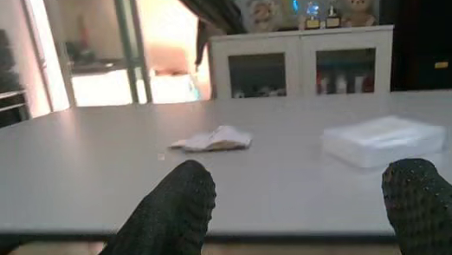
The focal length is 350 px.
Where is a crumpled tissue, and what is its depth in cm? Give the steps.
Position in the image: (212, 140)
Edges: (176, 141), (250, 136)
Size in the image = √((250 − 176)² + (141 − 136)²) = 74 px
Actual size ≈ 12.9 cm
Depth = focal length × actual size / size in the image = 350 × 12.9 / 74 = 61.0 cm
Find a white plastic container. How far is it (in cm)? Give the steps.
Position in the image: (383, 138)
Edges: (329, 154), (446, 129)
Size in the image = √((446 − 329)² + (154 − 129)²) = 120 px
Actual size ≈ 16.0 cm
Depth = focal length × actual size / size in the image = 350 × 16.0 / 120 = 46.7 cm
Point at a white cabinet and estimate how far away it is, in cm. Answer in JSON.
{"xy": [303, 63], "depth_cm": 125.5}
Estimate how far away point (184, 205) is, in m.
0.078
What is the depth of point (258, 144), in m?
0.561
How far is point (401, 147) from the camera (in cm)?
43.4
